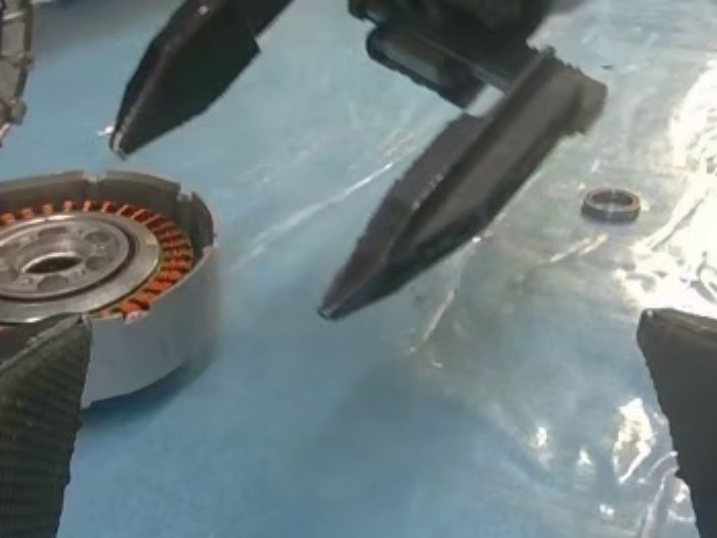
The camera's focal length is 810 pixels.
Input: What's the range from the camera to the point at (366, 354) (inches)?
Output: 9.0in
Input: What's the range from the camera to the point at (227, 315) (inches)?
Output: 9.7in
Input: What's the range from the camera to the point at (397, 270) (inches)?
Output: 6.8in
